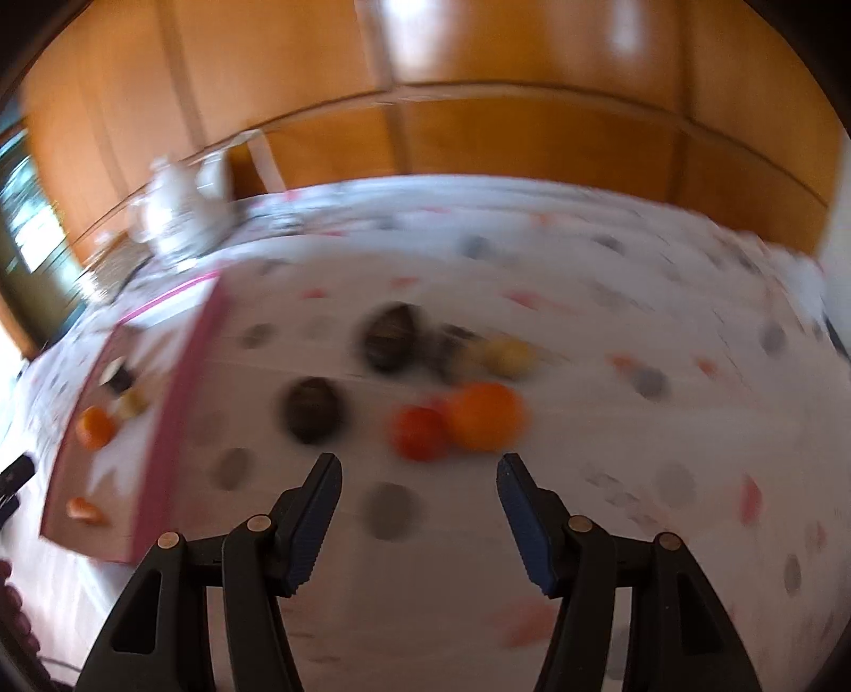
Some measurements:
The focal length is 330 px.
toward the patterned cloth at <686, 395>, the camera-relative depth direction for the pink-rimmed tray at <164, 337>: closer
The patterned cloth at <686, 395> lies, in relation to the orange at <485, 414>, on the right side of it in the image.
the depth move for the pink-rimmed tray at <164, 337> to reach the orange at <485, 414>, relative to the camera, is closer
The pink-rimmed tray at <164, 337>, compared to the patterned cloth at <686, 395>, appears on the left side in the image.
